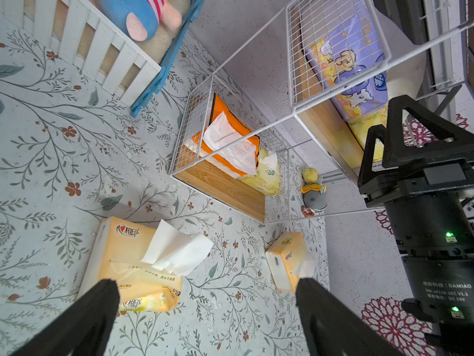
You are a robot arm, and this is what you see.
the white tissue at (176, 252) distance (gripper tips) (mm) = 162
